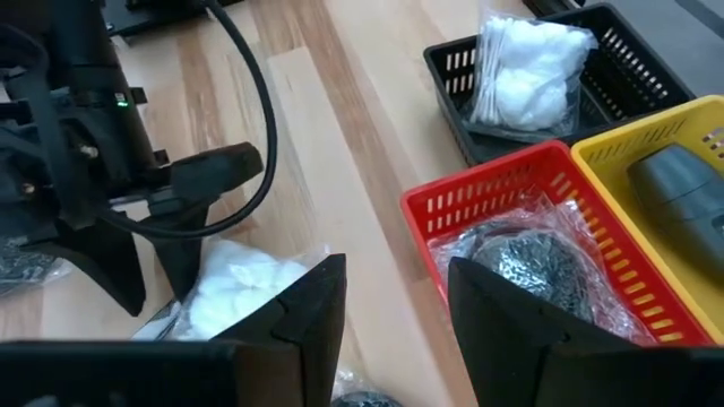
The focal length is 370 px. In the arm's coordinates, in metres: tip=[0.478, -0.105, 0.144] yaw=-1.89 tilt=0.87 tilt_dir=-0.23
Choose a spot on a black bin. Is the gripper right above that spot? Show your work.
Black bin: at (631, 86)
Going straight down, the gripper lands at: (402, 343)
Error right in the image ≈ 0.186 m
Error up in the image ≈ 0.180 m
Image right, in the arm's axes = (cos(yaw), sin(yaw)) = (cos(-1.89), sin(-1.89)) = (-0.314, -0.949)
Image up, in the arm's axes = (-sin(yaw), cos(yaw)) = (0.949, -0.314)
Move = error right × image right + error up × image up = 0.186 × (-0.314, -0.949) + 0.180 × (0.949, -0.314) = (0.112, -0.233) m
New position = tip + move = (0.478, -0.105) + (0.112, -0.233) = (0.590, -0.338) m
Length of the move = √(0.112² + (-0.233)²) = 0.259 m
Lined up (within 0.02 m)? 0.259 ≥ 0.02, so no
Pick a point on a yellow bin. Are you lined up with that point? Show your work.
Yellow bin: at (687, 124)
Going straight down, the gripper lands at: (402, 343)
Error right in the image ≈ 0.200 m
Error up in the image ≈ 0.131 m
Image right, in the arm's axes = (cos(yaw), sin(yaw)) = (cos(-1.89), sin(-1.89)) = (-0.314, -0.949)
Image up, in the arm's axes = (-sin(yaw), cos(yaw)) = (0.949, -0.314)
Move = error right × image right + error up × image up = 0.200 × (-0.314, -0.949) + 0.131 × (0.949, -0.314) = (0.062, -0.231) m
New position = tip + move = (0.478, -0.105) + (0.062, -0.231) = (0.540, -0.336) m
Length of the move = √(0.062² + (-0.231)²) = 0.239 m
Lined up (within 0.02 m)? 0.239 ≥ 0.02, so no
